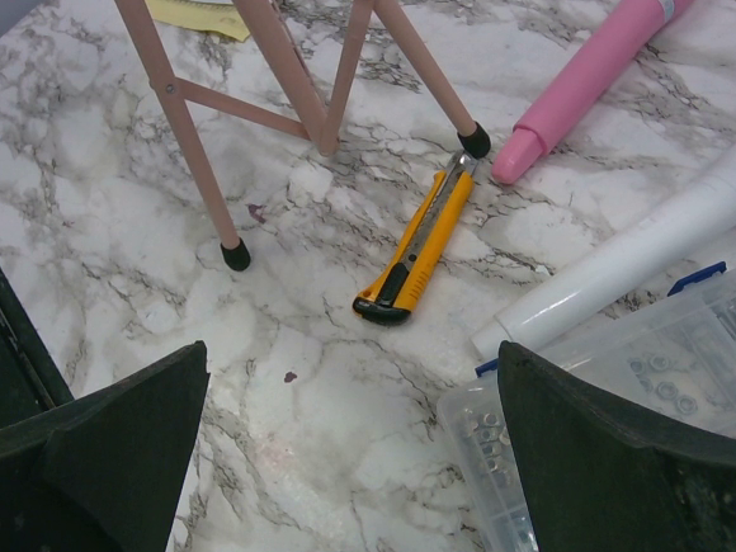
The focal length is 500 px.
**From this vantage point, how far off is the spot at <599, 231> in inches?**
Approximately 13.1in.

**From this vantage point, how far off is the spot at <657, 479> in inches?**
Approximately 2.6in.

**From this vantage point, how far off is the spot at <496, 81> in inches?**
Approximately 16.0in.

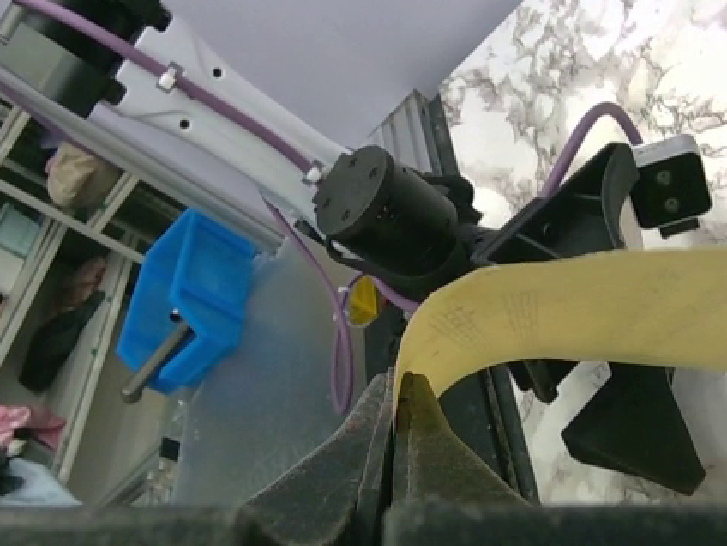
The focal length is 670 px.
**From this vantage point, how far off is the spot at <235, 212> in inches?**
Approximately 38.7in.

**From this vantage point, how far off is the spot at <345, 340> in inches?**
Approximately 27.6in.

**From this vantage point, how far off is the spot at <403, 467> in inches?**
Approximately 3.5in.

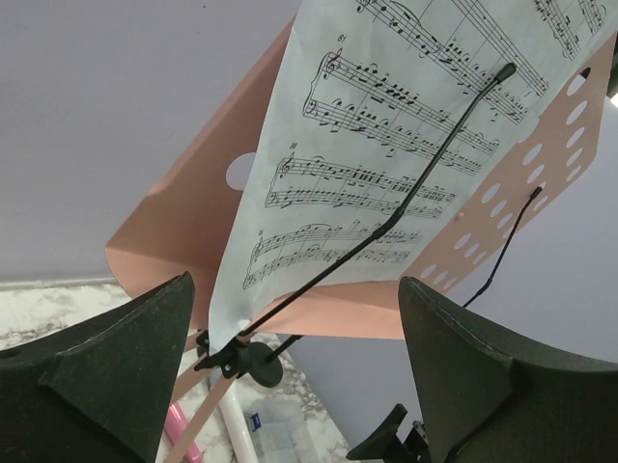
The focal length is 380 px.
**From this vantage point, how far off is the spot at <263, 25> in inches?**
Approximately 19.2in.

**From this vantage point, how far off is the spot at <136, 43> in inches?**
Approximately 16.0in.

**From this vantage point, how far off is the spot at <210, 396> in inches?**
Approximately 14.2in.

